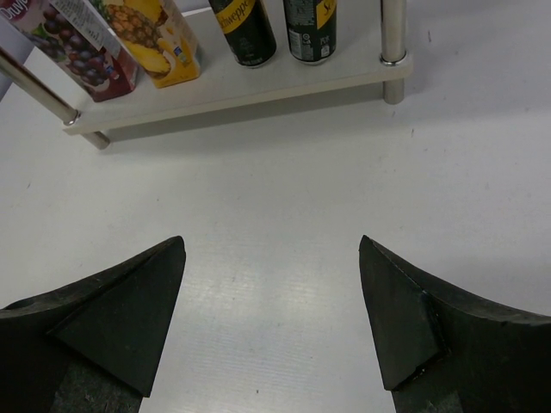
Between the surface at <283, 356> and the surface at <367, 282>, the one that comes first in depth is the surface at <367, 282>.
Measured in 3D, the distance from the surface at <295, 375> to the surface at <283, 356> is 2 cm.
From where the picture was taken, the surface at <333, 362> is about 32 cm away.
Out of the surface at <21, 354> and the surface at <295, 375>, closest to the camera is the surface at <21, 354>.
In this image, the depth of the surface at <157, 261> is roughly 12 cm.
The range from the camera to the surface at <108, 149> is 55 cm.
